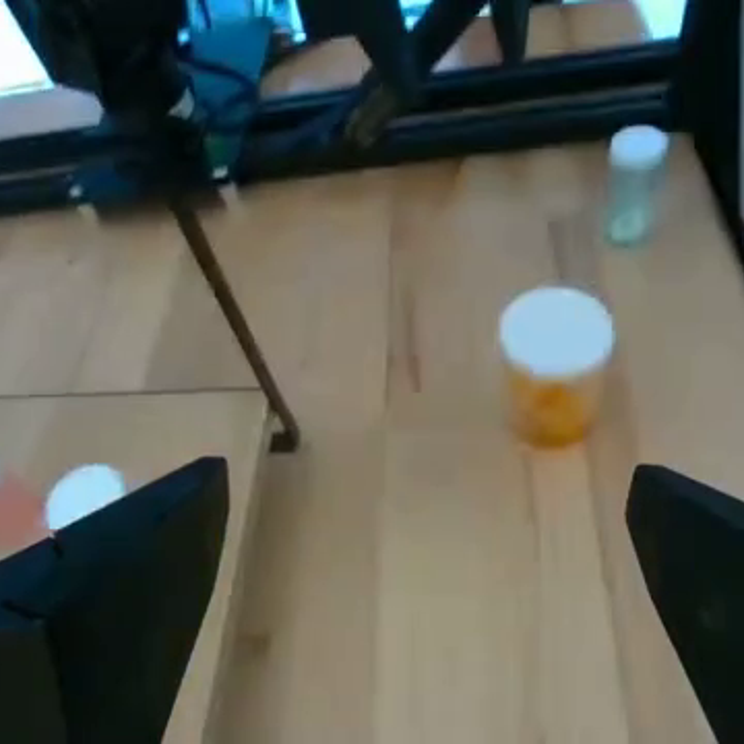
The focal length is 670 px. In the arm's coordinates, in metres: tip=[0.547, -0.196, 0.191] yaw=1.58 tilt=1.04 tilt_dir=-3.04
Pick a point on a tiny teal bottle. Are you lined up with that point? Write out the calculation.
Tiny teal bottle: pixel (633, 176)
Where the gripper would land if lowered vertically: (473, 736)
Offset right in the image ≈ 0.106 m
Offset up in the image ≈ 0.238 m
Image right, in the arm's axes = (cos(yaw), sin(yaw)) = (cos(1.58), sin(1.58)) = (-0.009, 1.000)
Image up, in the arm's axes = (-sin(yaw), cos(yaw)) = (-1.000, -0.009)
Move = offset right × image right + offset up × image up = 0.106 × (-0.009, 1.000) + 0.238 × (-1.000, -0.009) = (-0.239, 0.104) m
Goal = tip + move = (0.547, -0.196) + (-0.239, 0.104) = (0.308, -0.092) m
Distance to move = √((-0.239)² + 0.104²) = 0.261 m
Lined up (within 0.02 m)? 0.261 ≥ 0.02, so no
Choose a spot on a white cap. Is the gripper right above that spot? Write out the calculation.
White cap: pixel (554, 362)
Where the gripper would land if lowered vertically: (473, 736)
Offset right in the image ≈ 0.046 m
Offset up in the image ≈ 0.118 m
Image right, in the arm's axes = (cos(yaw), sin(yaw)) = (cos(1.58), sin(1.58)) = (-0.009, 1.000)
Image up, in the arm's axes = (-sin(yaw), cos(yaw)) = (-1.000, -0.009)
Move = offset right × image right + offset up × image up = 0.046 × (-0.009, 1.000) + 0.118 × (-1.000, -0.009) = (-0.118, 0.045) m
Goal = tip + move = (0.547, -0.196) + (-0.118, 0.045) = (0.429, -0.151) m
Distance to move = √((-0.118)² + 0.045²) = 0.126 m
Lined up (within 0.02 m)? 0.126 ≥ 0.02, so no
